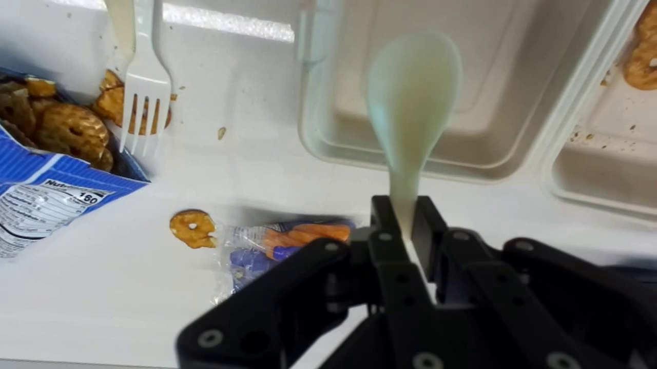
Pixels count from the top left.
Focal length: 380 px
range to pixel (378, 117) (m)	0.161
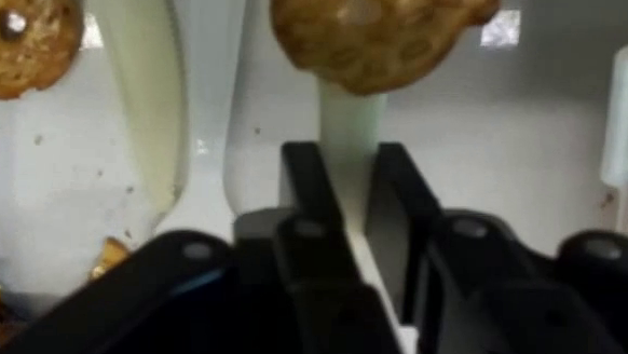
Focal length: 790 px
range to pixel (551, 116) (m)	0.201
